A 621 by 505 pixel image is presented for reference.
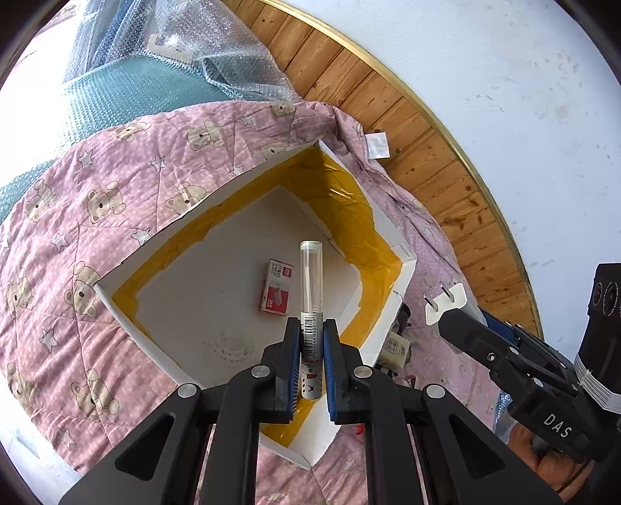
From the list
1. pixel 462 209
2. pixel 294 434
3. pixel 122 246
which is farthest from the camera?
pixel 462 209

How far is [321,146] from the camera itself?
0.292 m

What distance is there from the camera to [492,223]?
0.461 m

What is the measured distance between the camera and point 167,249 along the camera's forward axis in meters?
0.201

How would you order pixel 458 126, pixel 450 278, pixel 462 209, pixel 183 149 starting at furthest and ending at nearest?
pixel 450 278 → pixel 462 209 → pixel 458 126 → pixel 183 149

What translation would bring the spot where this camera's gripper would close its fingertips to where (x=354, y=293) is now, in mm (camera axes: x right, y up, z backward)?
(74, -16, -258)

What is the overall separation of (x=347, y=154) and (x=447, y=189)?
0.835 feet

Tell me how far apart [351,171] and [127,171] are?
44.4 cm

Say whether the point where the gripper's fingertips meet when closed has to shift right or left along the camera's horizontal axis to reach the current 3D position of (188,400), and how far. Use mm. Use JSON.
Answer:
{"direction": "left", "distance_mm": 39}

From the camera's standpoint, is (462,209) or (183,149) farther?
(462,209)

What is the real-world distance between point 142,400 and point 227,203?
0.246 metres

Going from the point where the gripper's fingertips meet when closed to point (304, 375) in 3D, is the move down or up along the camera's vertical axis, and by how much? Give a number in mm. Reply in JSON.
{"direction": "down", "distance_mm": 22}

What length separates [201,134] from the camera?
0.303m

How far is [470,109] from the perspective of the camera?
33.6 centimetres

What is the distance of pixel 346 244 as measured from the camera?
38.6 centimetres

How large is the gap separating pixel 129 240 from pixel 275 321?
21.7cm

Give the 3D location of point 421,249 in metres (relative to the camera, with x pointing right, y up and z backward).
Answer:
(0.273, 0.033, -0.542)

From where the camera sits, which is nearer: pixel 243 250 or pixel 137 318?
pixel 137 318

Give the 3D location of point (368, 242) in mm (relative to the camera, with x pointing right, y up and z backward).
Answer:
(90, 32, -358)

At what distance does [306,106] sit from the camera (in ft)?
1.482

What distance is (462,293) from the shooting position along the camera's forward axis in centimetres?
12.0

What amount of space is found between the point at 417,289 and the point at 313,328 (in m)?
0.464

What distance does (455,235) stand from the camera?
545 millimetres

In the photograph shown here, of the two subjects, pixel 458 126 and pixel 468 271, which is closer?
pixel 458 126

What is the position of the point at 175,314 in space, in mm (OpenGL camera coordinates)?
(-153, -57, -235)

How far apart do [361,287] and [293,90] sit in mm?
474

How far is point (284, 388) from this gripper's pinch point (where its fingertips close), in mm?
59
